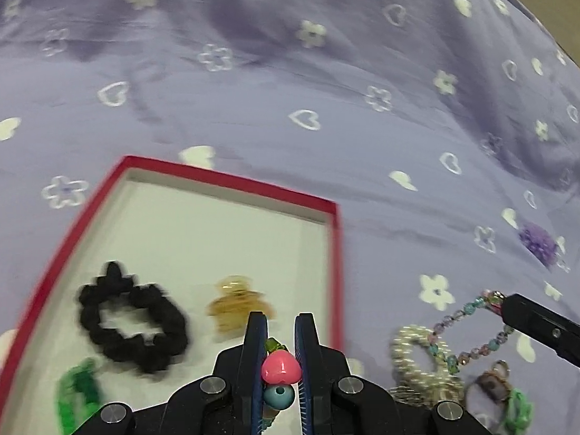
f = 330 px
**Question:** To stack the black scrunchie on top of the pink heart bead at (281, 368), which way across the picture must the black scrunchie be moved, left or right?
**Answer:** right

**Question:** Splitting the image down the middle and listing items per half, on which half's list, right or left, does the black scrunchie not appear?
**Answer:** right

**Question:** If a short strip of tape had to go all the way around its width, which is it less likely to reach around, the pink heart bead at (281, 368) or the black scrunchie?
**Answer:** the black scrunchie

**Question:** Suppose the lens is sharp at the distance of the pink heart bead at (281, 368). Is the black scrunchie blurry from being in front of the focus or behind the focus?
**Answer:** behind the focus

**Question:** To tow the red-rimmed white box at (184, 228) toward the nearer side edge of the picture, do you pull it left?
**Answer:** yes

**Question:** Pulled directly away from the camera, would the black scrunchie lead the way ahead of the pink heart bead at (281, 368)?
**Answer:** yes

